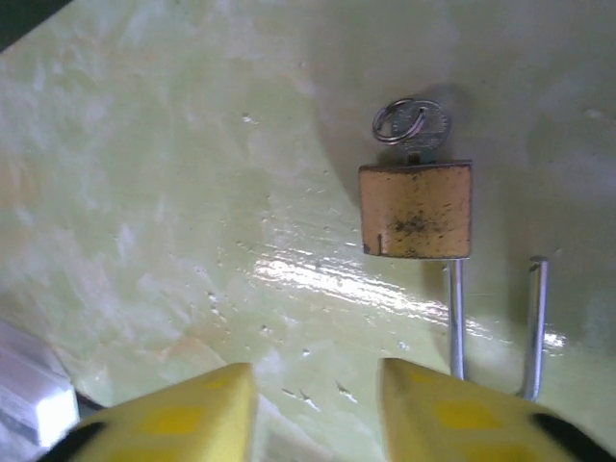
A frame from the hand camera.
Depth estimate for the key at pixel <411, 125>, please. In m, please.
0.106 metres

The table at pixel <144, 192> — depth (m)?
0.162 metres

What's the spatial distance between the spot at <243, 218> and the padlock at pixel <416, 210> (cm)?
6.8 centimetres

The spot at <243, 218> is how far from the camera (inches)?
5.6 inches

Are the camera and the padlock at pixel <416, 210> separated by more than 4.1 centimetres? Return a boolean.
true

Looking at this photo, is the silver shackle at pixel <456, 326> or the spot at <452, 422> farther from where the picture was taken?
the silver shackle at pixel <456, 326>

